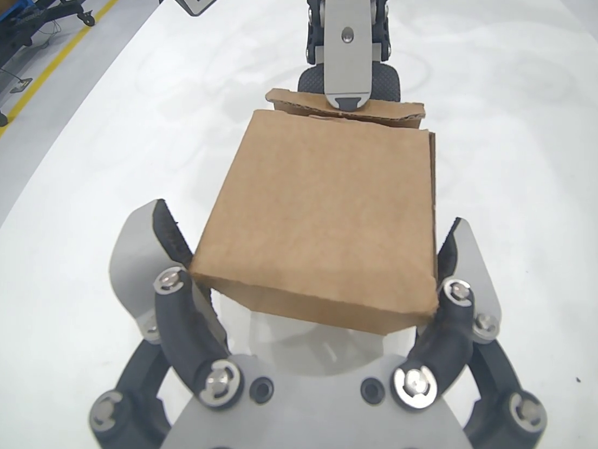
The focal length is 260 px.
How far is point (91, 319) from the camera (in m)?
0.152
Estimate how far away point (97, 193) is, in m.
0.200
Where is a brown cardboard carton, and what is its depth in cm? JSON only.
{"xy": [325, 209], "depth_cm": 9.5}
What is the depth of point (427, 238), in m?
0.089
